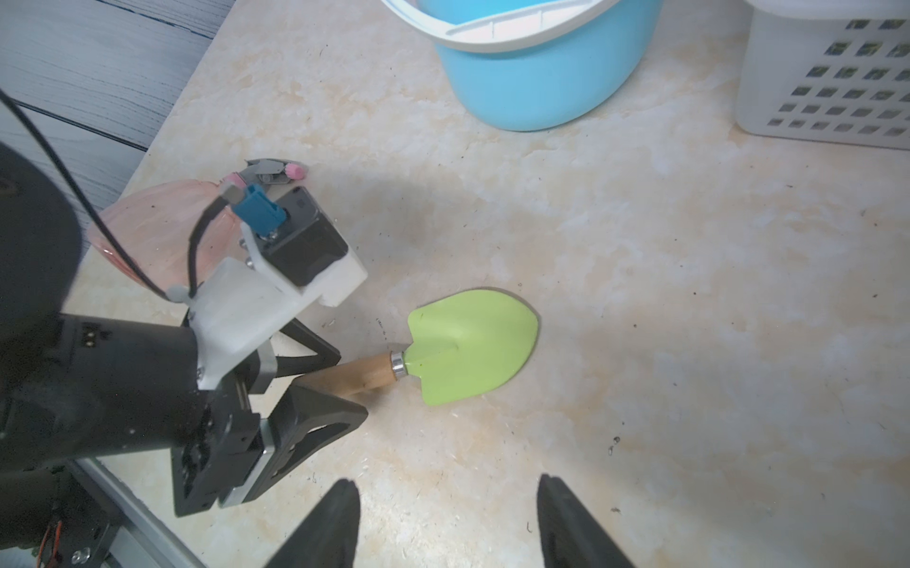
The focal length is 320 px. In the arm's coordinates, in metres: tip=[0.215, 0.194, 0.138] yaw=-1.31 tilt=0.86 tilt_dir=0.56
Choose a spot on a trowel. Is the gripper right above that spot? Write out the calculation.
Trowel: at (475, 330)
Spot straight below the gripper: (513, 452)
Offset right in the image ≈ -0.023 m
Offset up in the image ≈ 0.077 m
Image right, in the arm's axes = (cos(yaw), sin(yaw)) = (cos(-1.31), sin(-1.31)) = (0.258, -0.966)
Image up, in the arm's axes = (-sin(yaw), cos(yaw)) = (0.966, 0.258)
Move = offset right * image right + offset up * image up = -0.023 * (0.258, -0.966) + 0.077 * (0.966, 0.258) = (0.068, 0.042) m
Goal = tip + move = (0.215, 0.194) + (0.068, 0.042) = (0.283, 0.236) m
Distance to move = sqrt(0.068^2 + 0.042^2) = 0.080 m
Lined up (within 0.02 m)? 0.080 >= 0.02, so no
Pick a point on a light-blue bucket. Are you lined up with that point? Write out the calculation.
Light-blue bucket: at (529, 87)
Spot straight below the gripper: (513, 452)
Offset right in the image ≈ 0.032 m
Offset up in the image ≈ 0.220 m
Image right, in the arm's axes = (cos(yaw), sin(yaw)) = (cos(-1.31), sin(-1.31)) = (0.258, -0.966)
Image up, in the arm's axes = (-sin(yaw), cos(yaw)) = (0.966, 0.258)
Move = offset right * image right + offset up * image up = 0.032 * (0.258, -0.966) + 0.220 * (0.966, 0.258) = (0.221, 0.026) m
Goal = tip + move = (0.215, 0.194) + (0.221, 0.026) = (0.436, 0.220) m
Distance to move = sqrt(0.221^2 + 0.026^2) = 0.223 m
Lined up (within 0.02 m)? 0.223 >= 0.02, so no
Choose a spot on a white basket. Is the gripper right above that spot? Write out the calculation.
White basket: at (826, 72)
Spot straight below the gripper: (513, 452)
Offset right in the image ≈ 0.172 m
Offset up in the image ≈ 0.170 m
Image right, in the arm's axes = (cos(yaw), sin(yaw)) = (cos(-1.31), sin(-1.31)) = (0.258, -0.966)
Image up, in the arm's axes = (-sin(yaw), cos(yaw)) = (0.966, 0.258)
Move = offset right * image right + offset up * image up = 0.172 * (0.258, -0.966) + 0.170 * (0.966, 0.258) = (0.209, -0.122) m
Goal = tip + move = (0.215, 0.194) + (0.209, -0.122) = (0.424, 0.072) m
Distance to move = sqrt(0.209^2 + (-0.122)^2) = 0.242 m
Lined up (within 0.02 m)? 0.242 >= 0.02, so no
